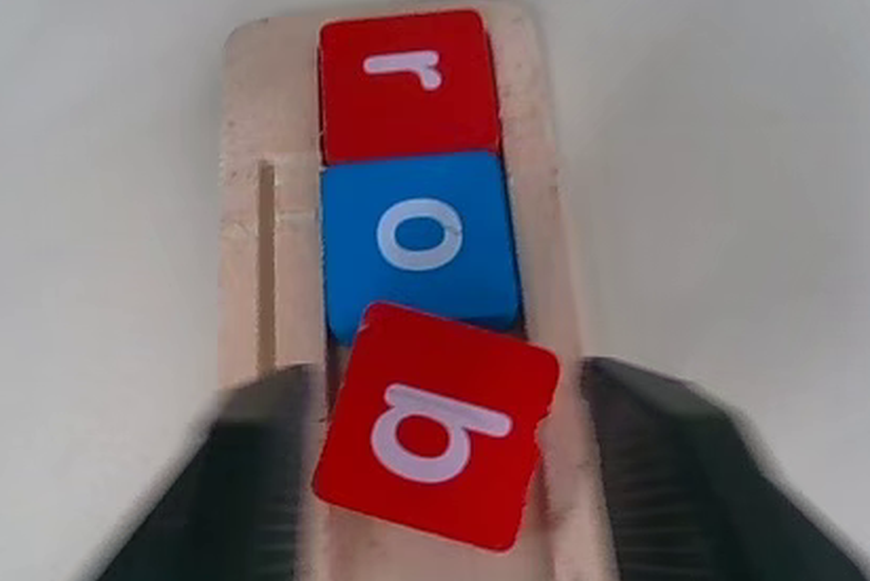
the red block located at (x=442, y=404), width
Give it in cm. The red block located at (x=442, y=404) measures 2.7 centimeters across.
